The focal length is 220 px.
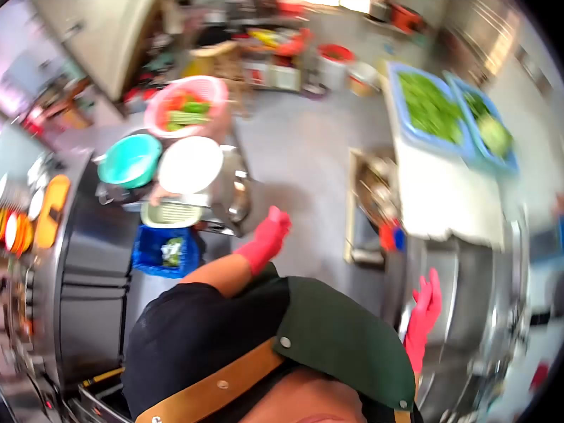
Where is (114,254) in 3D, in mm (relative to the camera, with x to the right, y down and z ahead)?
(-878, 229, 885)

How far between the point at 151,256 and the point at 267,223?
91.3 centimetres

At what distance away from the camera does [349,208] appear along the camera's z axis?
1.403 meters

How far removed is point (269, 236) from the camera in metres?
0.513

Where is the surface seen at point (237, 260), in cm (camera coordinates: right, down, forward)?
(-8.8, 10.0, 42.6)

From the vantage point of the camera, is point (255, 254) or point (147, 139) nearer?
point (255, 254)

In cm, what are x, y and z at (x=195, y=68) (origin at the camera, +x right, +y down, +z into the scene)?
(-68.6, -121.4, 143.5)

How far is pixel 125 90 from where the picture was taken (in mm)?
1445

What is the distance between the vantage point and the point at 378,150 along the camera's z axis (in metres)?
1.550

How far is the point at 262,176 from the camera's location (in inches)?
64.23

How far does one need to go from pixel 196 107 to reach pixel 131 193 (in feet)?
1.319

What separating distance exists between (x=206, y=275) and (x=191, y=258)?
30.57 inches

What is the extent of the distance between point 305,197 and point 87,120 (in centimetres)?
303.5

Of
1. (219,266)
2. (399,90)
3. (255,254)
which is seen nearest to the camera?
(219,266)

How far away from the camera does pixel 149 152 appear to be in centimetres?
62.7

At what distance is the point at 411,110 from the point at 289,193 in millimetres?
1092

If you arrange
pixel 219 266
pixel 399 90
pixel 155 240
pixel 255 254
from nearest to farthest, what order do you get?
pixel 219 266, pixel 255 254, pixel 399 90, pixel 155 240

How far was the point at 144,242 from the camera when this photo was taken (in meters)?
1.018

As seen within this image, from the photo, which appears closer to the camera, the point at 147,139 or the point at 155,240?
the point at 147,139

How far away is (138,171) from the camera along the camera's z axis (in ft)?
2.035

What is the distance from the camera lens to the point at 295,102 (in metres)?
1.711

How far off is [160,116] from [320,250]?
1209 millimetres
